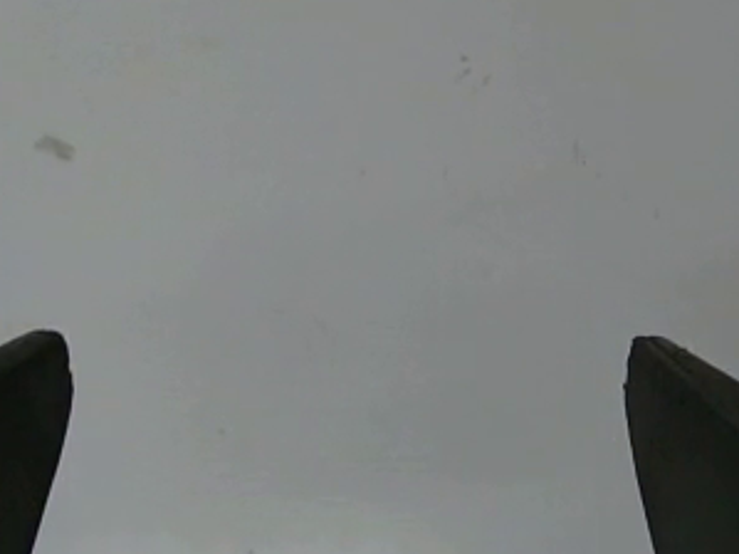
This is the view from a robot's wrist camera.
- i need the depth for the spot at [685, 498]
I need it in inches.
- 4.8 in
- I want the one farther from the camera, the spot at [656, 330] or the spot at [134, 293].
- the spot at [134, 293]
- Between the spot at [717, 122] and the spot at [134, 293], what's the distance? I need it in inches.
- 12.9 in
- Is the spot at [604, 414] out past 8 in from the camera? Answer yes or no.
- yes
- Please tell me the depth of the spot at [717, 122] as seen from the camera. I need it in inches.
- 19.6 in
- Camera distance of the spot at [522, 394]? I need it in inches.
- 18.3 in
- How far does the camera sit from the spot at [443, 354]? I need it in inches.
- 19.0 in
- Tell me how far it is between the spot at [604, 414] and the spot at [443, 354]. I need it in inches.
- 3.2 in
